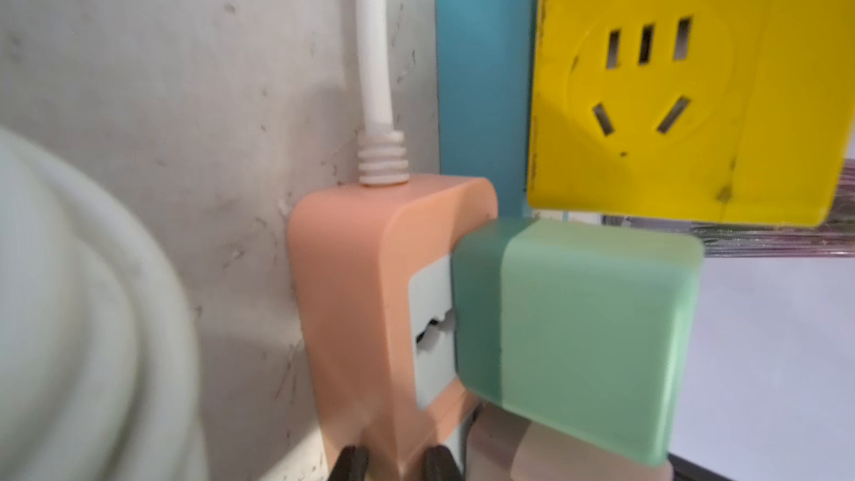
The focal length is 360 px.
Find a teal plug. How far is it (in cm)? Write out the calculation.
Pixel: (573, 298)
Endpoints: (549, 426), (583, 223)
Apparent size = √((583 − 549)² + (426 − 223)²) = 206 px
Physical size ≈ 4.4 cm
Depth = focal length × physical size / apparent size = 360 × 4.4 / 206 = 7.7 cm
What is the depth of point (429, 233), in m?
0.079
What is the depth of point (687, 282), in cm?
6.1
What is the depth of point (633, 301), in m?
0.064
